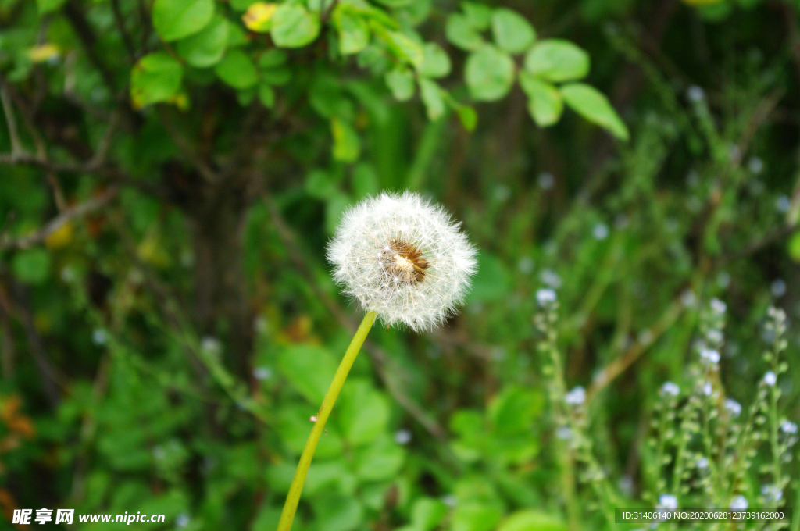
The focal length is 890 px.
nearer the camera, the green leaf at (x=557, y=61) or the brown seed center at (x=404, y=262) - The brown seed center.
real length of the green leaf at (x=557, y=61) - 25 mm.
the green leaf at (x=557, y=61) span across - 16 mm.
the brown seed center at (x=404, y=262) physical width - 14 mm.
